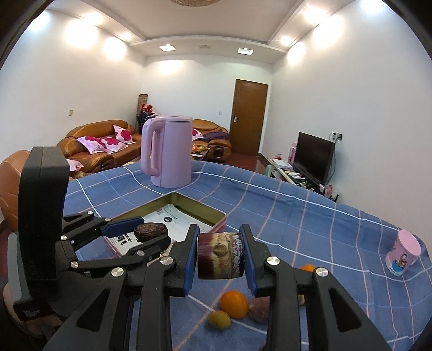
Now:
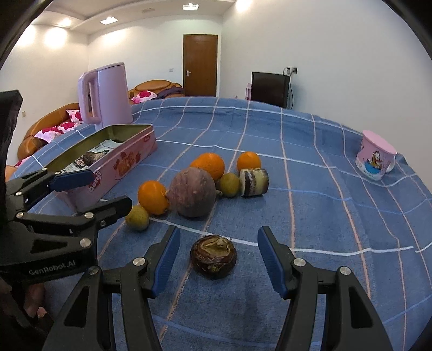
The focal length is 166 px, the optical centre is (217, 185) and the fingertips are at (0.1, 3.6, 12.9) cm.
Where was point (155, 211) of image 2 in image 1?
[236, 317]
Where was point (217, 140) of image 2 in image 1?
[279, 236]
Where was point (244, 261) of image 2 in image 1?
out of view
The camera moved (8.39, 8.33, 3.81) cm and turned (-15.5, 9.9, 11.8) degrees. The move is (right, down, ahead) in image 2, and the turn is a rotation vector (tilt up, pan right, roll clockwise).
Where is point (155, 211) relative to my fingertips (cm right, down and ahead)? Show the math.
Match in image 1: (236, 317)
Lens distortion: too large to triangulate
Estimated depth ≈ 16.2 cm
Right of the camera ≈ -6.4 cm
Down from the camera ≈ 2.6 cm
From the fingertips = (right, down, depth) − fingertips = (-6.4, 2.6, 16.2) − (0.1, 3.6, 12.9) = (-6.5, -1.0, 3.3) cm
Between the fingers? no
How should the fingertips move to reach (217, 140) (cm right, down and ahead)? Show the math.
Match in image 1: (279, 236)
Lens distortion: too large to triangulate
Estimated depth ≈ 32.7 cm
Right of the camera ≈ -0.1 cm
Down from the camera ≈ -9.2 cm
From the fingertips = (right, down, depth) − fingertips = (-0.1, -9.2, 32.7) − (0.1, 3.6, 12.9) = (-0.2, -12.8, 19.8) cm
Between the fingers? no
